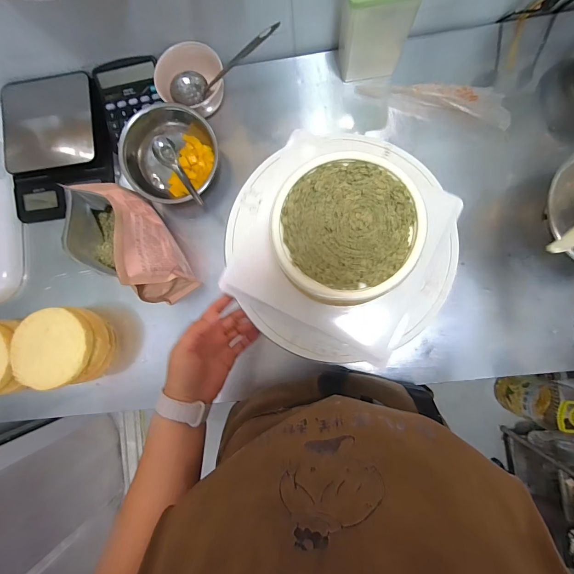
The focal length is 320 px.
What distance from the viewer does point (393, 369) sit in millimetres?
538

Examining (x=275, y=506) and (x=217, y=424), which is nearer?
(x=275, y=506)

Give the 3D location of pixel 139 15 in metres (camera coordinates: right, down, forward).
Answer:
(-0.219, -0.405, 0.483)

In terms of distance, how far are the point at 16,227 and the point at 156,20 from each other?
0.433 m

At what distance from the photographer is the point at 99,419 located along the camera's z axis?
4.006ft

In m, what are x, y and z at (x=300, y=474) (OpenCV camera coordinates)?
(0.010, 0.134, 0.232)

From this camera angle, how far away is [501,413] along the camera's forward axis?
1286 mm

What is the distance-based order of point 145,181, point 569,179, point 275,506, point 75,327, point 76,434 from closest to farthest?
point 275,506 < point 569,179 < point 75,327 < point 145,181 < point 76,434

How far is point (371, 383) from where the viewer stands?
47.4 cm

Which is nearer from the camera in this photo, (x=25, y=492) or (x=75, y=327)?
(x=75, y=327)

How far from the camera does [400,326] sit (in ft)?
1.316

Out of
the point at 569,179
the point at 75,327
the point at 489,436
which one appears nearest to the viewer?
the point at 569,179

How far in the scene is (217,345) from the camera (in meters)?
0.413

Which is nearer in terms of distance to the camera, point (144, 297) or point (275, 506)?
point (275, 506)

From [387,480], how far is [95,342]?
49.4 centimetres

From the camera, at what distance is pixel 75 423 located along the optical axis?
3.730 feet

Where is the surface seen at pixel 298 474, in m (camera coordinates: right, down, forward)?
(0.008, 0.134, 0.232)

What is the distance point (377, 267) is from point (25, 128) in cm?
63.8

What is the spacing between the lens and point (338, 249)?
307mm

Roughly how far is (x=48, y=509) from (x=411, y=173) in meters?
1.402

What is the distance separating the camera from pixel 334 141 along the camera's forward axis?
419 millimetres

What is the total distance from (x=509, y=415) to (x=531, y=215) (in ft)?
3.426

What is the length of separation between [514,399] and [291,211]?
1245mm
